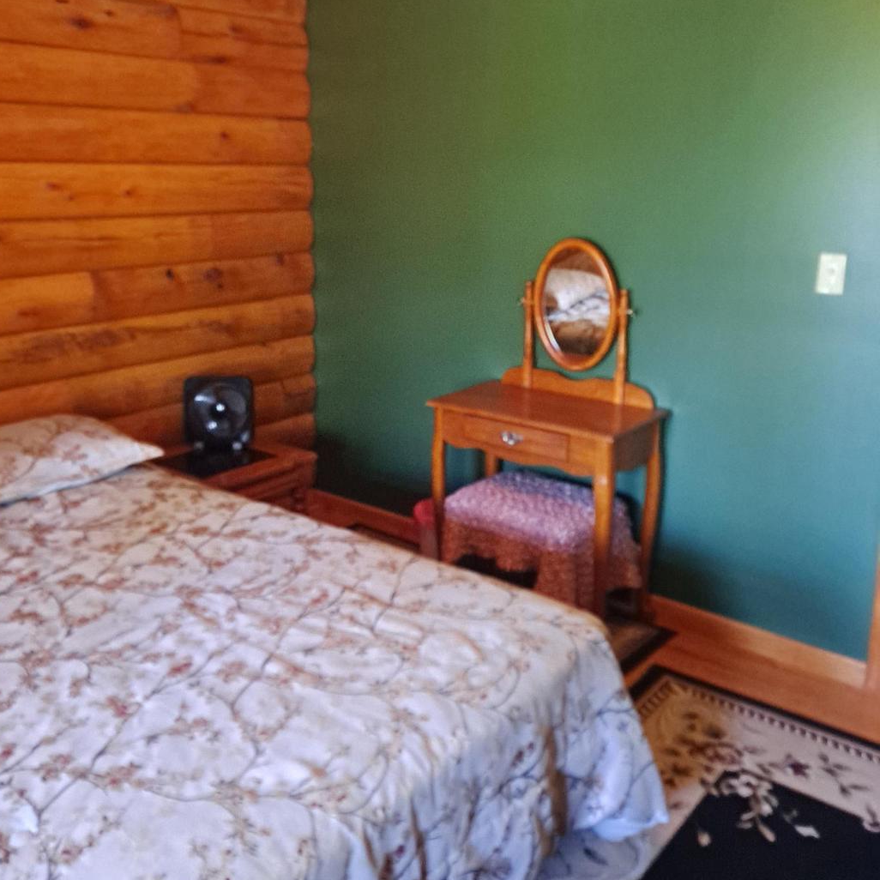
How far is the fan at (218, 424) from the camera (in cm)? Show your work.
Endpoints: (218, 375), (218, 472)
Actual size ≈ 35.7 cm
Size in the image = 472 - 375 = 97 px
Focal length ≈ 950 px
Distance = focal length · actual size / size in the image = 950 · 35.7 / 97 = 349.6 cm
